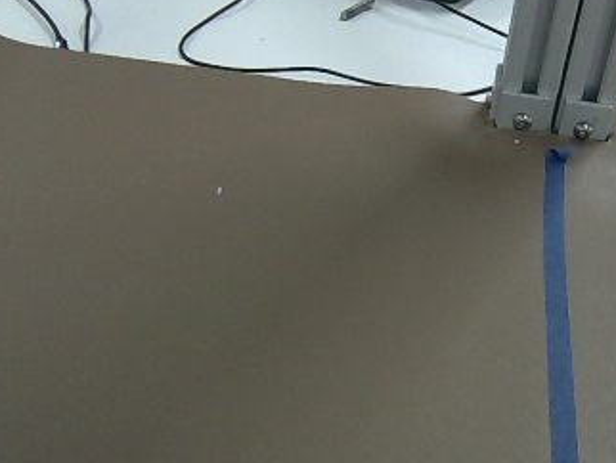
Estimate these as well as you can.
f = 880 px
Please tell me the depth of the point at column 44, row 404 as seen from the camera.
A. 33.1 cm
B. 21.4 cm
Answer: A
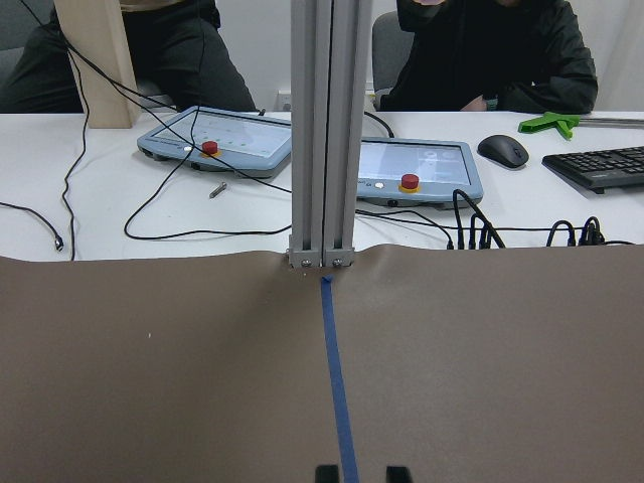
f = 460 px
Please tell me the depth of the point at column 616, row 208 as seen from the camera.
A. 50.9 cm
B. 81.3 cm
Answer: B
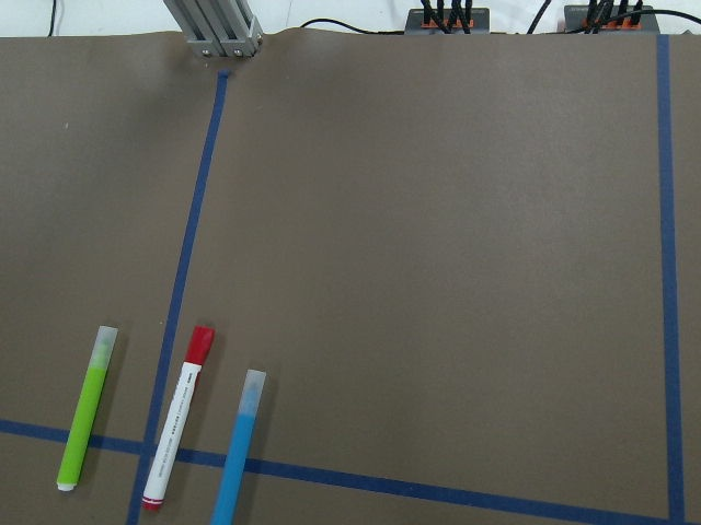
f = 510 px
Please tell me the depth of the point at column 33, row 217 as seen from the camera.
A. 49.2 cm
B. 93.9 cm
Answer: A
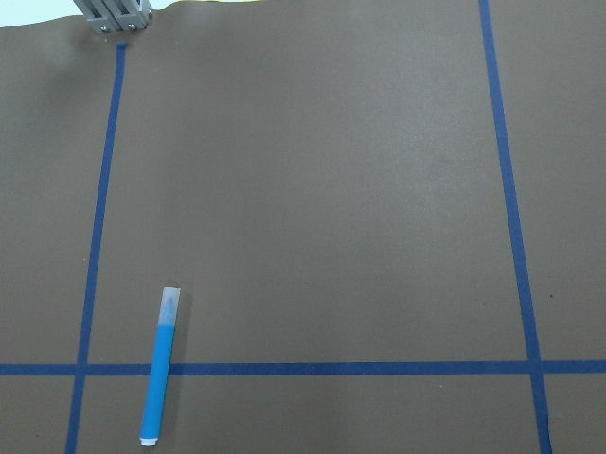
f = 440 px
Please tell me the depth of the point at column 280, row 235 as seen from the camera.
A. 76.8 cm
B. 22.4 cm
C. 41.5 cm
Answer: C
